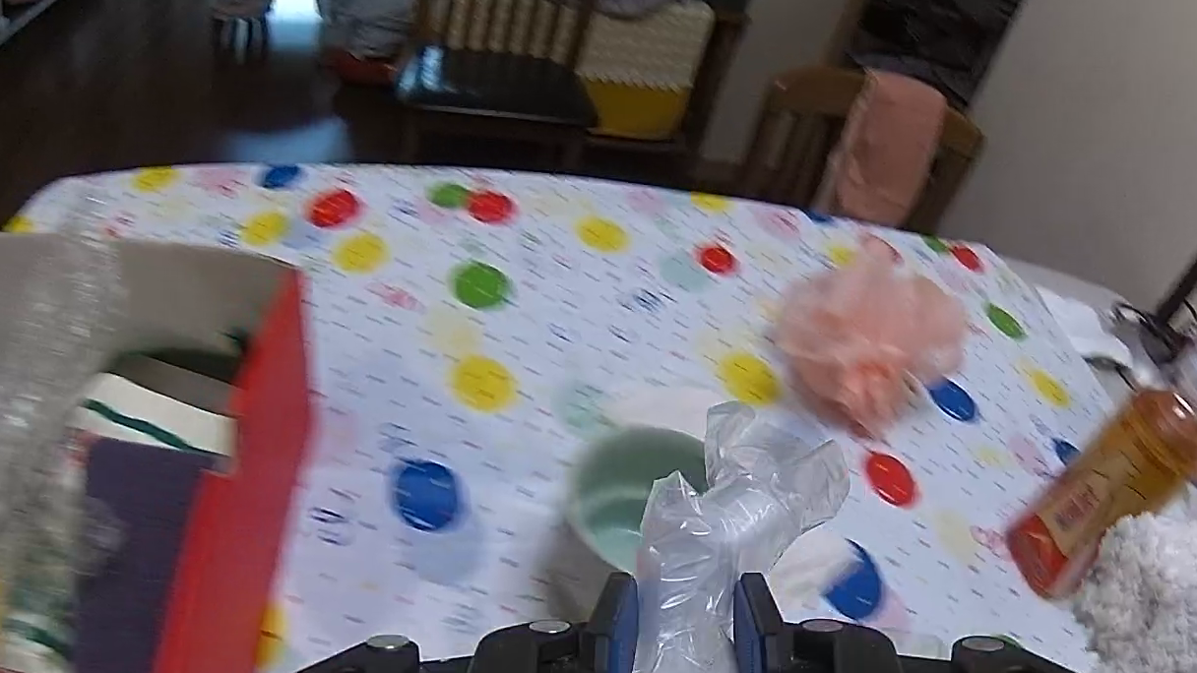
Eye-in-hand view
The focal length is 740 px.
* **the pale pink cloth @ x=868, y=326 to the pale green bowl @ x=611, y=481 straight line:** 21 cm
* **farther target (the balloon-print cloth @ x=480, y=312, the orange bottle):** the balloon-print cloth
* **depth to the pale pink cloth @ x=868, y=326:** 47 cm
